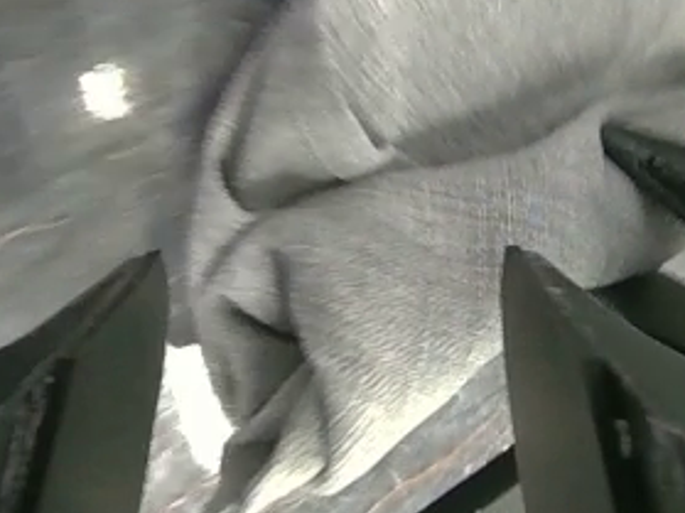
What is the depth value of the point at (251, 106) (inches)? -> 7.0 inches
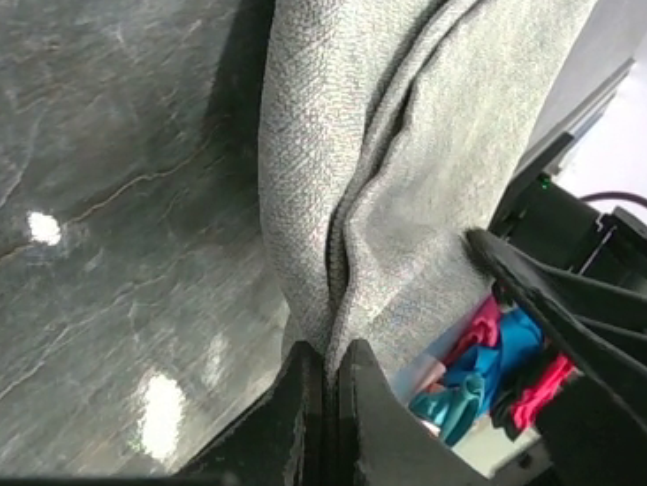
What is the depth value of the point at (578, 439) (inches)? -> 8.8 inches
